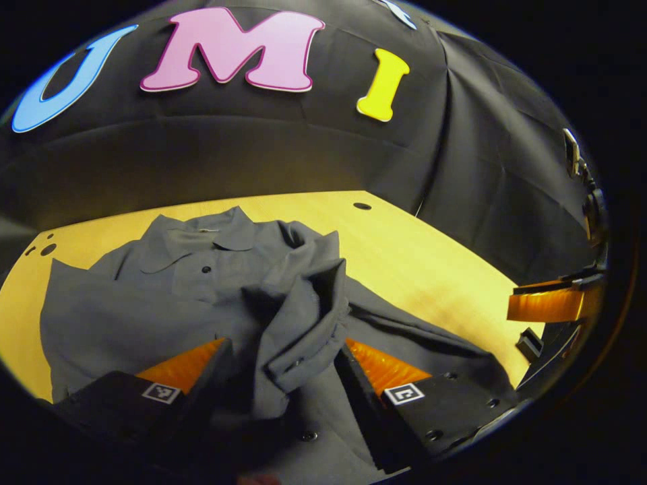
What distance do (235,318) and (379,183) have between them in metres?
0.67

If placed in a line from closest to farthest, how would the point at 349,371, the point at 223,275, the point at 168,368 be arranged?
1. the point at 168,368
2. the point at 349,371
3. the point at 223,275

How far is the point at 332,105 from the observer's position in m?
0.43

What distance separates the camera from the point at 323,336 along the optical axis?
133 millimetres

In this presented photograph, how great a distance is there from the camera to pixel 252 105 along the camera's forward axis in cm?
34.3

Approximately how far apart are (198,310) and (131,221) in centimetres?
35.4

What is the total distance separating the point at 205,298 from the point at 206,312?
0.03m

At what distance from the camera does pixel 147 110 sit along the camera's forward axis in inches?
9.01

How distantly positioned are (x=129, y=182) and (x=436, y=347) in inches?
25.54

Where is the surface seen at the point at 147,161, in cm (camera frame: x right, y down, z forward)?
(-35.6, -20.2, 30.9)

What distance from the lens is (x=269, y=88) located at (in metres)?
0.33

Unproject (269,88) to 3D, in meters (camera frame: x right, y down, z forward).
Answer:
(-0.089, -0.361, 0.326)

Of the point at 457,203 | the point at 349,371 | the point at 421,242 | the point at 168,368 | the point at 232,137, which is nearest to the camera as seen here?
the point at 168,368

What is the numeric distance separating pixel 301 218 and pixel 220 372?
39.6 cm

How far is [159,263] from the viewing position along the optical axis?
0.25m

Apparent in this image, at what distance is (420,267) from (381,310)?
0.572ft

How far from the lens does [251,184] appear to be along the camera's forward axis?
49.9 centimetres

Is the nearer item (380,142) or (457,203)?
(380,142)

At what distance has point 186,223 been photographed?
34.5 centimetres

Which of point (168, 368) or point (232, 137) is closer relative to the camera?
point (168, 368)

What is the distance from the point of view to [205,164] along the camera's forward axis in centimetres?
39.6

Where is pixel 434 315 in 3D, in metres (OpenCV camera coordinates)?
(0.170, 0.119, 0.275)

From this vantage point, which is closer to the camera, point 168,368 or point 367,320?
point 168,368
